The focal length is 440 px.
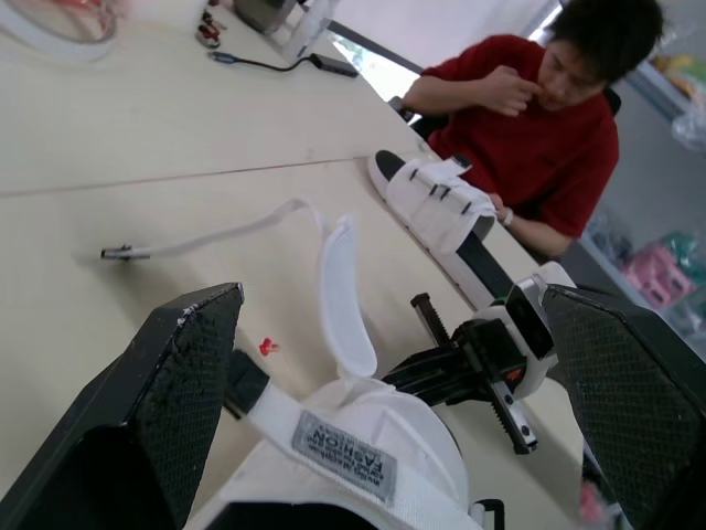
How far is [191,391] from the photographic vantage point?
2.87 inches

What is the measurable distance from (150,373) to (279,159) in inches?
14.30

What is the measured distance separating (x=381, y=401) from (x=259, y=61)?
1.552 feet

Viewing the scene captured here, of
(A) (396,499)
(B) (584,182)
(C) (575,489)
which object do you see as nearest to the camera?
(A) (396,499)

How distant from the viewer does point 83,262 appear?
21.5 centimetres

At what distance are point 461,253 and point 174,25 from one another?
0.376 meters

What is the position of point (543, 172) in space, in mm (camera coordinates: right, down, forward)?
(457, -223, 1035)

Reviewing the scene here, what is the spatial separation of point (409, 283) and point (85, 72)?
307 millimetres

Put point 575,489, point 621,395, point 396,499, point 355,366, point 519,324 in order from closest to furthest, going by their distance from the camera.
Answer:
point 621,395 → point 396,499 → point 355,366 → point 519,324 → point 575,489

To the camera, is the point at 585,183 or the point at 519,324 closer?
the point at 519,324

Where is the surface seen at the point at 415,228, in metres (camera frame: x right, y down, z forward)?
(0.067, -0.041, 0.472)

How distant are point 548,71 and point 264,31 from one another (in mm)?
625

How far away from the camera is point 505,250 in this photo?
672mm

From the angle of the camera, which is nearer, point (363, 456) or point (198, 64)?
point (363, 456)

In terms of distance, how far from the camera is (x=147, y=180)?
0.913 ft

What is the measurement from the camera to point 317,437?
0.133 m

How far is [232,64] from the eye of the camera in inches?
18.61

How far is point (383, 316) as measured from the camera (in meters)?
0.346

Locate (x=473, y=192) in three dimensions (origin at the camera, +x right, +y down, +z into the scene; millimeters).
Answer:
(129, -78, 465)

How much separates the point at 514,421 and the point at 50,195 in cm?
29.3

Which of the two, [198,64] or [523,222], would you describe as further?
[523,222]

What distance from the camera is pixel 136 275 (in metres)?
0.229

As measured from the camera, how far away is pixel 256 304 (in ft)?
0.885
